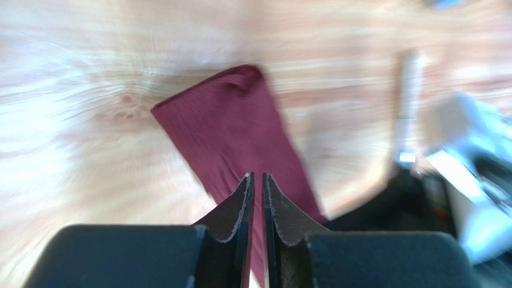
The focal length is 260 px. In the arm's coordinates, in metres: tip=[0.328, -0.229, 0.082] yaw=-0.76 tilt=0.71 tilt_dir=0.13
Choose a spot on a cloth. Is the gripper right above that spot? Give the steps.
Cloth: pixel (234, 132)
Spot straight below the gripper: (217, 144)
Gap right in the picture ≈ 0.014 m
Gap up in the picture ≈ 0.008 m
Picture right, in the arm's axes = (cos(yaw), sin(yaw)) = (cos(-0.76), sin(-0.76)) = (0.725, -0.689)
Picture up, in the arm's axes = (-sin(yaw), cos(yaw)) = (0.689, 0.725)
Move = gap right × picture right + gap up × picture up = 0.014 × (0.725, -0.689) + 0.008 × (0.689, 0.725) = (0.016, -0.004) m
New position = tip + move = (0.328, -0.229) + (0.016, -0.004) = (0.344, -0.233) m
Length of the move = √(0.016² + (-0.004)²) = 0.016 m
Lined up (within 0.02 m)? 0.016 < 0.02, so yes
